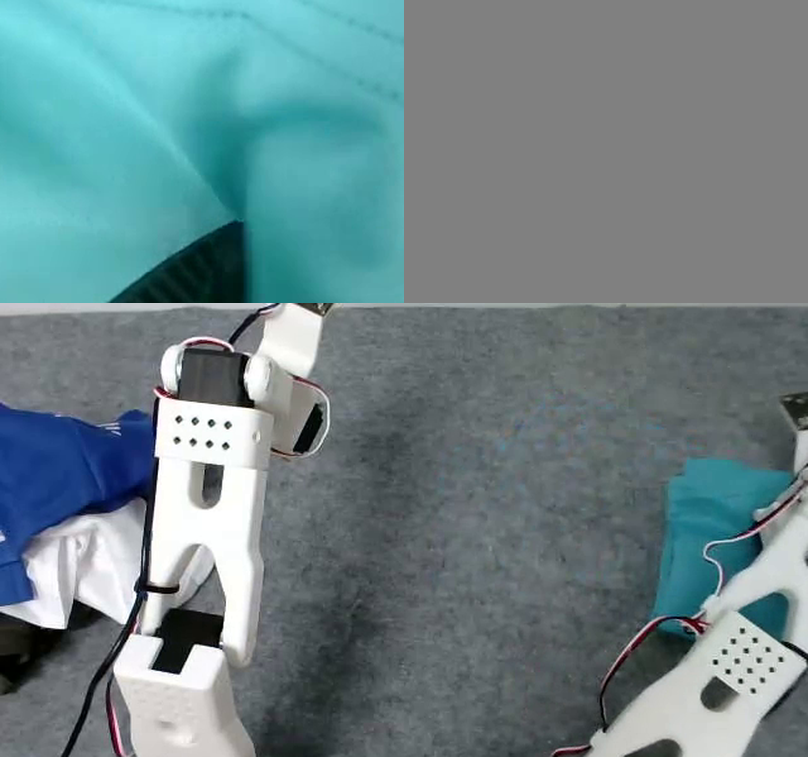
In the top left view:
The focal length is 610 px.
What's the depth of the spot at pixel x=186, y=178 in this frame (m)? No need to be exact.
About 0.14 m.
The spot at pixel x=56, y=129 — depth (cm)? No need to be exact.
About 14 cm.
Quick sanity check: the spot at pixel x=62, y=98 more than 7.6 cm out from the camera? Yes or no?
Yes.
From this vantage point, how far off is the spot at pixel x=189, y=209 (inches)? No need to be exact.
About 6 in.
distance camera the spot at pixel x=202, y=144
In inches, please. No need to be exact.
About 5 in.
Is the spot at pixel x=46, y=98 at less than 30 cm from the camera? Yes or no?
Yes.
